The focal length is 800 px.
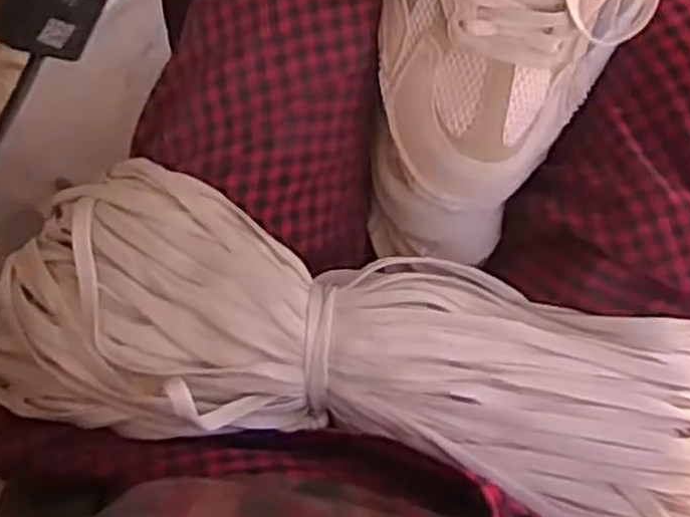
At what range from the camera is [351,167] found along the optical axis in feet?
1.403

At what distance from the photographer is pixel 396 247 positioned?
0.445 metres

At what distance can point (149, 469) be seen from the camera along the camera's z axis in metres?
0.352

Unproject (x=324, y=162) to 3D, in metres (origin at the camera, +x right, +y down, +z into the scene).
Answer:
(-0.009, -0.051, 0.411)

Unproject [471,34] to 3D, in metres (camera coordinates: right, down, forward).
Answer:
(0.059, -0.104, 0.354)

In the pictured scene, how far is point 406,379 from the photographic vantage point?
358mm

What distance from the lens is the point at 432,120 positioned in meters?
0.372

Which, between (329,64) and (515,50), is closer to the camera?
(515,50)

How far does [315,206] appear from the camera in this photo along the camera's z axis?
16.45 inches

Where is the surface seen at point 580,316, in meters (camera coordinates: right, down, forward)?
(0.115, 0.027, 0.383)

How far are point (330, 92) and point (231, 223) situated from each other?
8.4 cm

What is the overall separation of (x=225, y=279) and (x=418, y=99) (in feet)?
0.404

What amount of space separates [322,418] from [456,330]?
2.88 inches

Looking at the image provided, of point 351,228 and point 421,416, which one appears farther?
point 351,228

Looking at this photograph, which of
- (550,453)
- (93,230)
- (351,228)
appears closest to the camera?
(550,453)

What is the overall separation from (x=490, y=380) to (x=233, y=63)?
195 millimetres

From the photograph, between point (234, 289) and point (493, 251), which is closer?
point (234, 289)

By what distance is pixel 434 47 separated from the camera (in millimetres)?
368

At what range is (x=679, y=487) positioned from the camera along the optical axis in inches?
13.98

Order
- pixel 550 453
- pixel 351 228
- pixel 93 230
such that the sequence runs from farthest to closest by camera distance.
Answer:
pixel 351 228 → pixel 93 230 → pixel 550 453

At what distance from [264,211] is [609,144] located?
17.5cm

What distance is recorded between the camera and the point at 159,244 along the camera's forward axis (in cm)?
37.7

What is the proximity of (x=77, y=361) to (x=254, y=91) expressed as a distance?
0.484 ft
